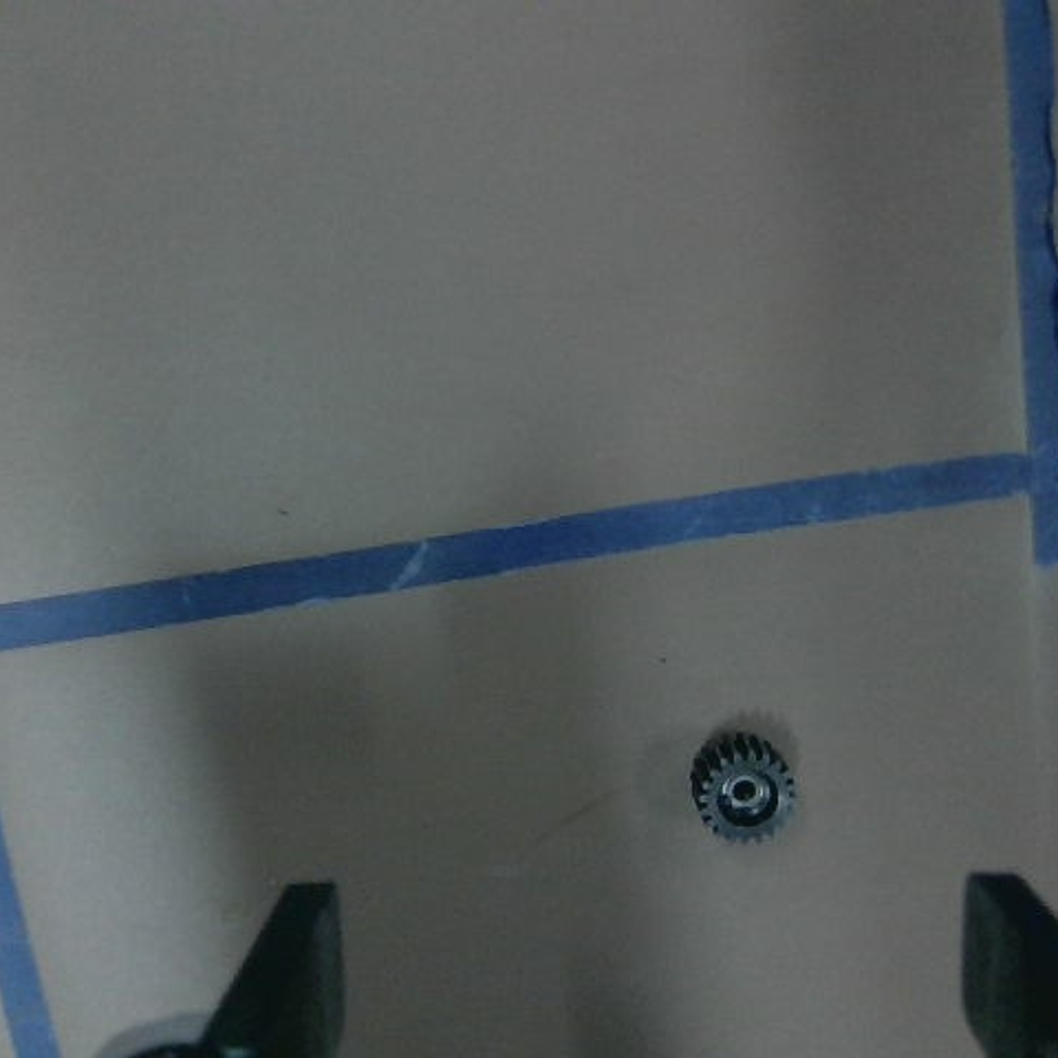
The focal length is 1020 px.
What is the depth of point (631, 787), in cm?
23.0
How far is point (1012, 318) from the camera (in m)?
0.216
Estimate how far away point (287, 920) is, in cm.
13.2
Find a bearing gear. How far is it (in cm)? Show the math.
Position in the image: (743, 783)
Edge pixels: (717, 737), (767, 835)
Apparent span = sqrt((767 - 717)^2 + (835 - 737)^2) = 110 px
True span: about 2.6 cm
Depth = focal length * true span / apparent span = 1020 * 2.6 / 110 = 24.1 cm
